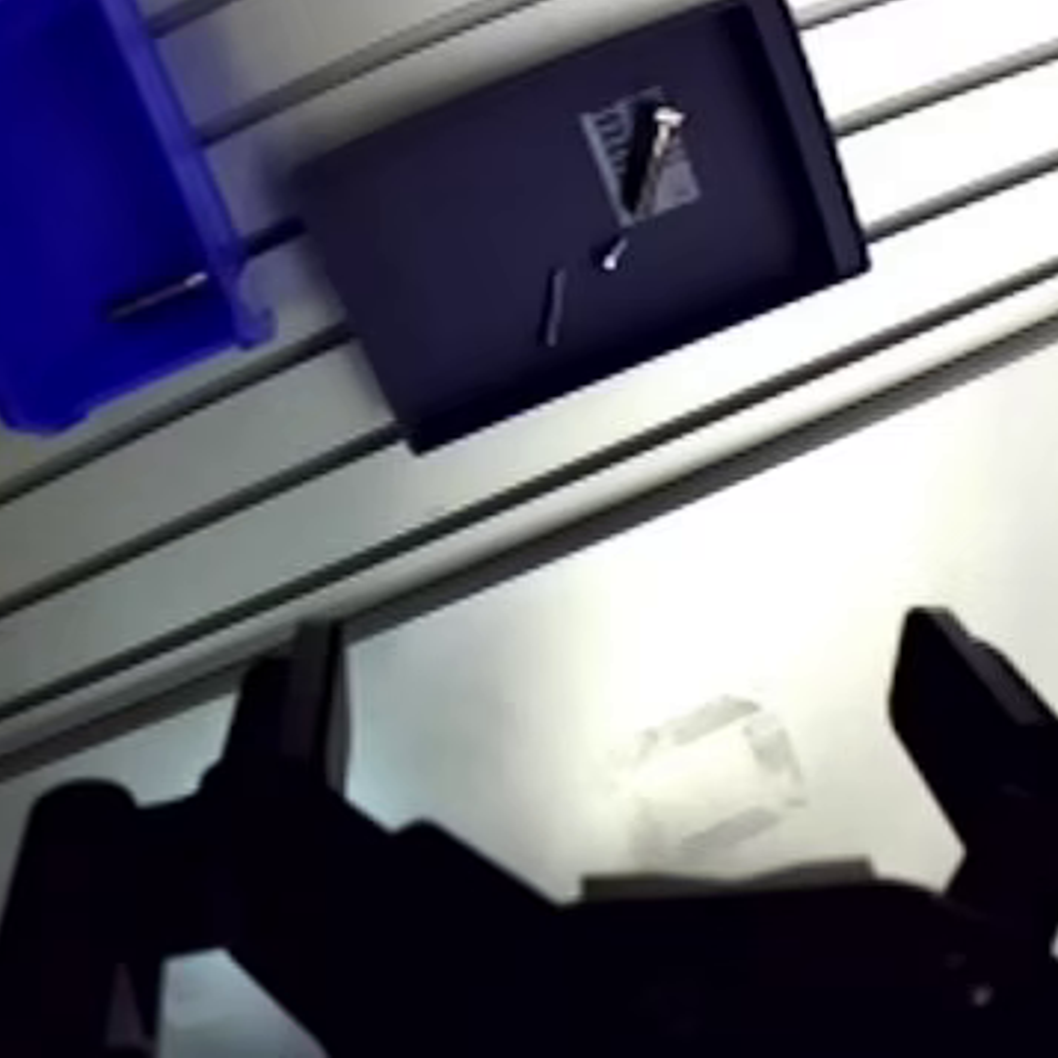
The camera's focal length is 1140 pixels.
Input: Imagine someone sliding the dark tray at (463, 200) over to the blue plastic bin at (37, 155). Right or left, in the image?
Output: Left
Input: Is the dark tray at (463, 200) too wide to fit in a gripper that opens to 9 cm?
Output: Yes
